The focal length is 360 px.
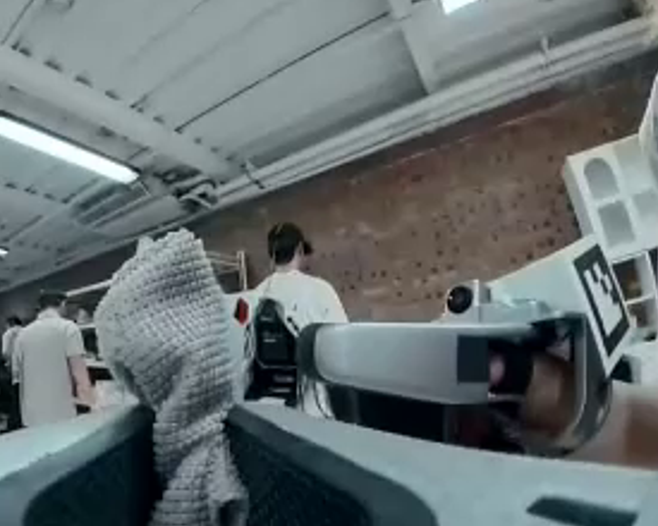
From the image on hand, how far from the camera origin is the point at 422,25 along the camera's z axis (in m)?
2.204

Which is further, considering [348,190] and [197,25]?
[348,190]

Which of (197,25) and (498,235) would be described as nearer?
(197,25)

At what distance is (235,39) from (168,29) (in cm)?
43.4

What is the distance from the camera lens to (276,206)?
3.423 meters

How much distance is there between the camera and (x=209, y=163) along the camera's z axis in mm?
3148

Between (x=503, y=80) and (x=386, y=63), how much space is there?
0.840 m

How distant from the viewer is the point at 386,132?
9.265 feet

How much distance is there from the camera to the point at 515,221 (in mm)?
2691

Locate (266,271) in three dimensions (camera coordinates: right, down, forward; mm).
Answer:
(-564, 82, 3378)

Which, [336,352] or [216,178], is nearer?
[336,352]

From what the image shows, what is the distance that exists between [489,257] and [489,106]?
3.663 ft

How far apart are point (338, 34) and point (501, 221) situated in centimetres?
171.8

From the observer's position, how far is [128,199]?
321.7cm

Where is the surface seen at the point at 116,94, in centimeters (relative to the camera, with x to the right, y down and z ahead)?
(-146.0, -123.9, 211.7)

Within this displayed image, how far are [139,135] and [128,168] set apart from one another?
0.955 feet

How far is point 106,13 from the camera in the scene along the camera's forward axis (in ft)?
4.833

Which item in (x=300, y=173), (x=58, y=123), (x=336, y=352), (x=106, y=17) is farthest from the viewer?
(x=300, y=173)

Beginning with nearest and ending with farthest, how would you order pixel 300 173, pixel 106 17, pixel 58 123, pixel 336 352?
pixel 336 352 → pixel 106 17 → pixel 58 123 → pixel 300 173

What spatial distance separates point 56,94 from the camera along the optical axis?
66.73 inches

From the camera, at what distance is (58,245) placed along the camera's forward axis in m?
4.098

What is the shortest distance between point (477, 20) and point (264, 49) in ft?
4.867

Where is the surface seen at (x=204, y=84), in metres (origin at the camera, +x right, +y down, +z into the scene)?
(-0.827, -1.297, 2.321)
